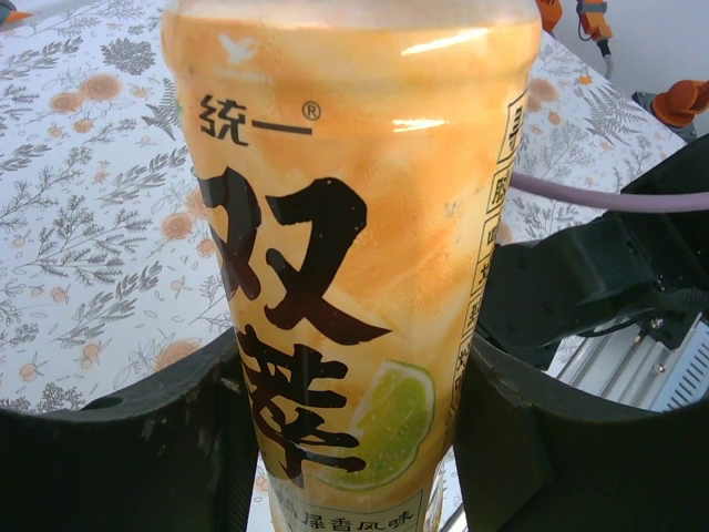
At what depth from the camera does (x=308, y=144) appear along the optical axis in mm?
62

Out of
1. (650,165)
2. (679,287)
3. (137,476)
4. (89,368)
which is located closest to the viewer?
(137,476)

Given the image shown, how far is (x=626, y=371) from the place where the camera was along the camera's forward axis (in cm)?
46.5

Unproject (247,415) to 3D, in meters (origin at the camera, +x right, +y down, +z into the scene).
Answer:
(-0.026, 0.038, 0.110)

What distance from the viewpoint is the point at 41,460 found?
4.6 centimetres

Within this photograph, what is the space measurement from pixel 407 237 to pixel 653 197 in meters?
0.21

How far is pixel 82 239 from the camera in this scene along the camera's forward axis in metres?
0.41

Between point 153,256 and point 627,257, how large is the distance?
1.274 feet

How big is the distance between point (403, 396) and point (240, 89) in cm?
6.5

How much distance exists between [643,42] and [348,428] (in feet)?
2.78

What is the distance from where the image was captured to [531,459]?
0.228 ft

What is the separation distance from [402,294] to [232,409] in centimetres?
5.4

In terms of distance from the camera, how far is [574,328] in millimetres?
217

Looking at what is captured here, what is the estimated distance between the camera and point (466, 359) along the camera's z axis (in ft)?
0.34

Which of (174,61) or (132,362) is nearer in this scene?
(174,61)

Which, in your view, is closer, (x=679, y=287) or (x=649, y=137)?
(x=679, y=287)

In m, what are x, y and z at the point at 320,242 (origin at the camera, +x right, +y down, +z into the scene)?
(-0.005, -0.004, 0.070)

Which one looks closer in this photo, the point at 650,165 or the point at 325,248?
the point at 325,248

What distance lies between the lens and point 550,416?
65 mm

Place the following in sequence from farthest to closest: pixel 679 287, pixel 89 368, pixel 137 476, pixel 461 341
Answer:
pixel 89 368 > pixel 679 287 > pixel 461 341 > pixel 137 476

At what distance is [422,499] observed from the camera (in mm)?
117

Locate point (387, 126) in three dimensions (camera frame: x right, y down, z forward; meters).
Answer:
(0.005, -0.019, 0.060)

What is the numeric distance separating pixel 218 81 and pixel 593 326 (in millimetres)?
228
